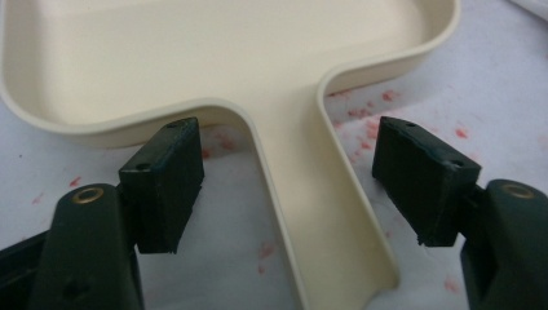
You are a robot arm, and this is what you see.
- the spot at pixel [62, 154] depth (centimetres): 10.3
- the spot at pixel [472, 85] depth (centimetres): 12.1
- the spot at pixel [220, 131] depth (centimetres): 10.9
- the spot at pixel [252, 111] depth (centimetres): 11.2
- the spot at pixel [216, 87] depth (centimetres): 11.6
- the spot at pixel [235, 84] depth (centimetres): 11.7
